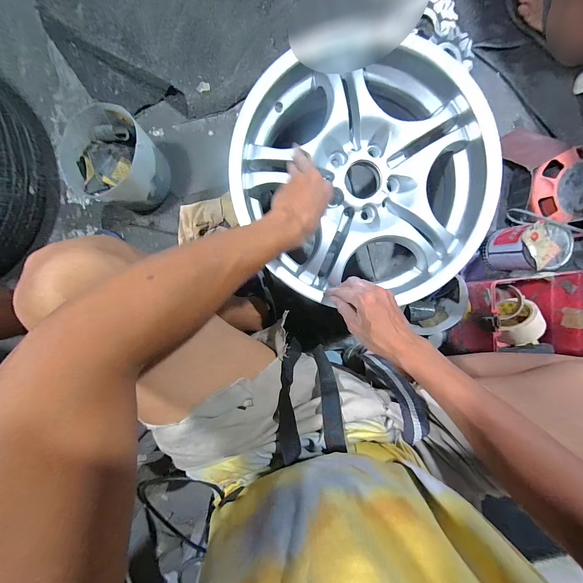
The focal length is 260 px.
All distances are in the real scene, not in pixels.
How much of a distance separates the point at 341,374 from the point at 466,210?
1.262 feet

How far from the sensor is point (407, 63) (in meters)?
0.454

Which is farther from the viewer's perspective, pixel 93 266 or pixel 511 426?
pixel 511 426

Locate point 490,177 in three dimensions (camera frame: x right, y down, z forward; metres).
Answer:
(0.346, -0.198, 0.454)

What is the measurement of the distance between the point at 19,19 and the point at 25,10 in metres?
0.023

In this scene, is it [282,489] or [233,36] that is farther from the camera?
[233,36]

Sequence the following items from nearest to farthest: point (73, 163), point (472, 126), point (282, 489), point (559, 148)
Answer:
point (282, 489), point (472, 126), point (73, 163), point (559, 148)

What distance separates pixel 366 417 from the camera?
32.6 centimetres

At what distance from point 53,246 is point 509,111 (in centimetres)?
93.1

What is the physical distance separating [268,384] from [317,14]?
2.614 ft

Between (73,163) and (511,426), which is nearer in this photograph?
(511,426)

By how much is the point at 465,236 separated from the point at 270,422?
0.459 m

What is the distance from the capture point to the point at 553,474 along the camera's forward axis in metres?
0.253

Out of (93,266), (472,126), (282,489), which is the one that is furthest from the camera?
(472,126)

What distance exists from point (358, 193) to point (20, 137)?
0.739 metres

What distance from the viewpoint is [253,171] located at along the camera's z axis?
1.568 ft

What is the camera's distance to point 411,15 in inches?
22.71

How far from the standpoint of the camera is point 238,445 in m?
0.310

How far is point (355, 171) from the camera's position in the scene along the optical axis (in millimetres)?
628

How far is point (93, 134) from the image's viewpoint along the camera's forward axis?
1.621 feet

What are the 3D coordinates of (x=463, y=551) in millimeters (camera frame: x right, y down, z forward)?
(139, 210, 211)

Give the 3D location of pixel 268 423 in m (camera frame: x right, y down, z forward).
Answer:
(-0.029, 0.169, 0.334)

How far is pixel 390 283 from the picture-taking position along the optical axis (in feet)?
1.642
